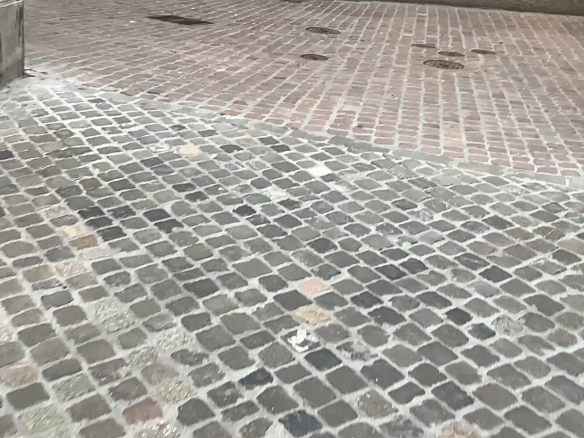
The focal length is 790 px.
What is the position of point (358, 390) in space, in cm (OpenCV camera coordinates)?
(18, 46, 212)

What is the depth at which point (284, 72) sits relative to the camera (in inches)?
197

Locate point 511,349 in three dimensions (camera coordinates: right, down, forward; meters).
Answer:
(0.64, 0.39, 2.33)

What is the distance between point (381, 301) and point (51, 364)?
103cm

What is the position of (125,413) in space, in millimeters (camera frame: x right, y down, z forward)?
(-428, 499, 1992)

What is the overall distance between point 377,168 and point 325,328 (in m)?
1.29

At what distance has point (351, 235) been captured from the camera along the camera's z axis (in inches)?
115

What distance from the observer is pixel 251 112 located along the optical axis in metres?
4.12

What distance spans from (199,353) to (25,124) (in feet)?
6.53

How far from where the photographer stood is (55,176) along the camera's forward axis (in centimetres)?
323

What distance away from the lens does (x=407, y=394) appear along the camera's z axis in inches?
83.3

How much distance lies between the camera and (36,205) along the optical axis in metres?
2.99

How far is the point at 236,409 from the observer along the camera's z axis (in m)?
2.03

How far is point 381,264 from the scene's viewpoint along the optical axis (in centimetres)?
274

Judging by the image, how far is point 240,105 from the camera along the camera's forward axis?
4.23 m

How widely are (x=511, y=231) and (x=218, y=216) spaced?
1118 millimetres

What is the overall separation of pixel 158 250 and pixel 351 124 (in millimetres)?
1675
